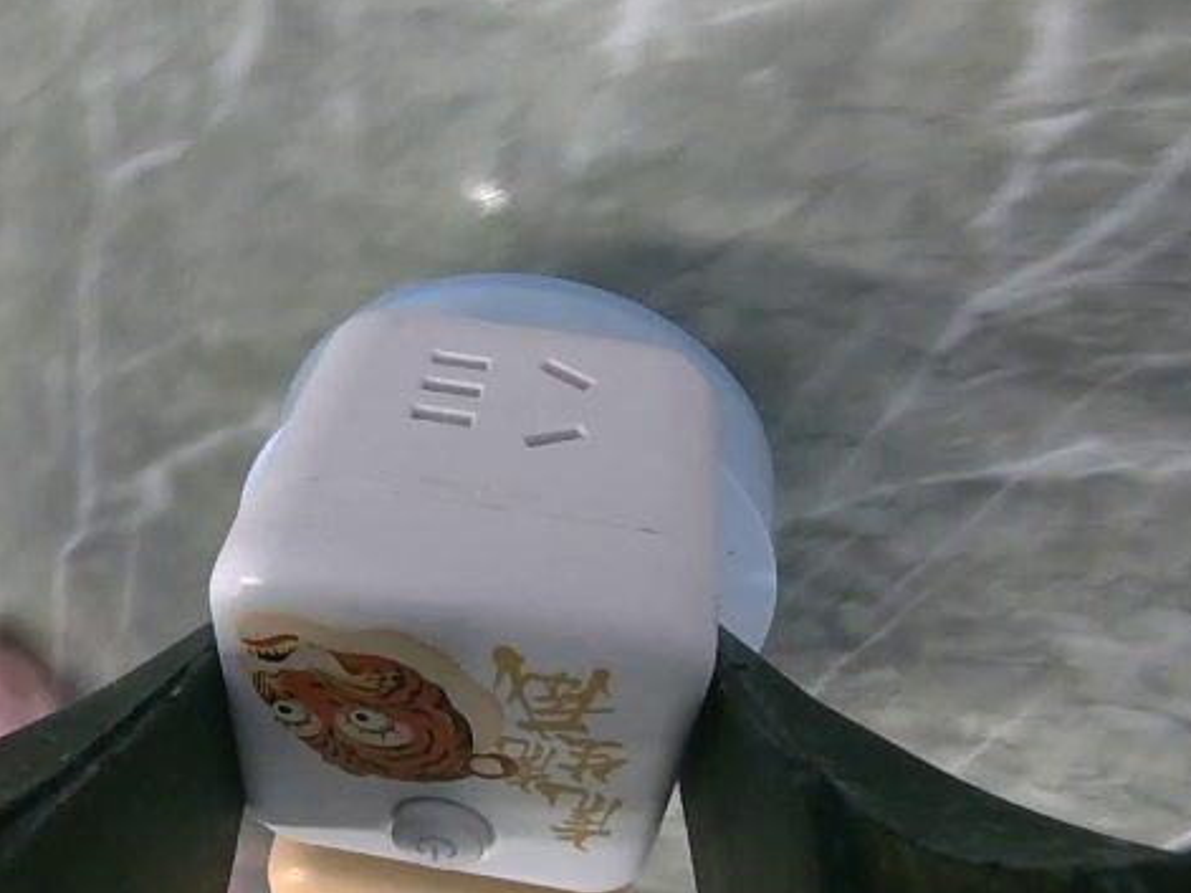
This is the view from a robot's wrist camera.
will need to grip the white cube socket, how wide is it

About 55 mm across.

